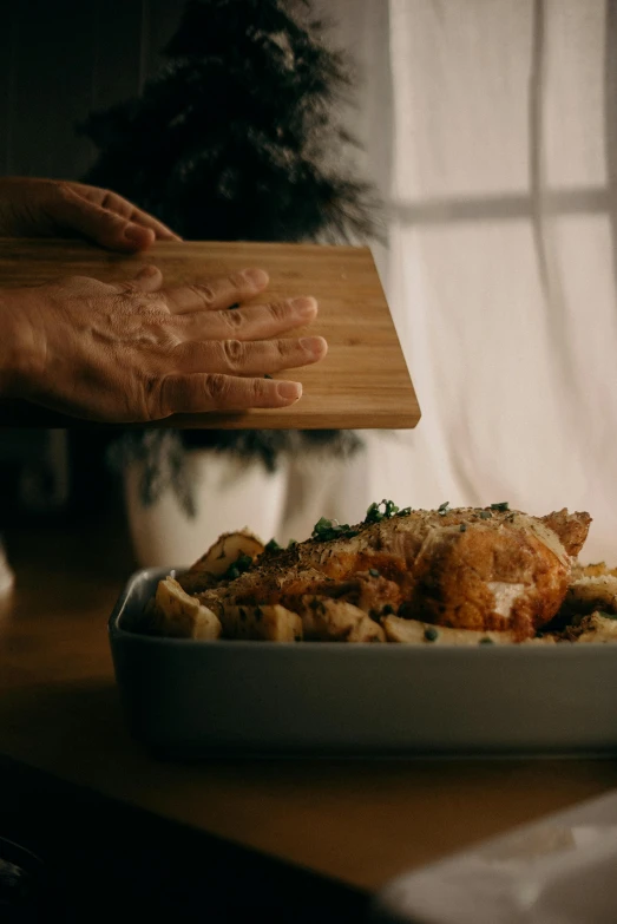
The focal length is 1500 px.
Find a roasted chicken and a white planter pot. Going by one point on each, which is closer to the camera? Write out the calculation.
Roasted chicken: pixel (398, 576), depth: about 73.2 cm
White planter pot: pixel (214, 504), depth: about 131.4 cm
Compare the depths: 73.2 < 131.4
Closer to the camera: roasted chicken
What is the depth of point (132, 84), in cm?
132.5
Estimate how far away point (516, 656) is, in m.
0.679
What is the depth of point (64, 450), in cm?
130.7
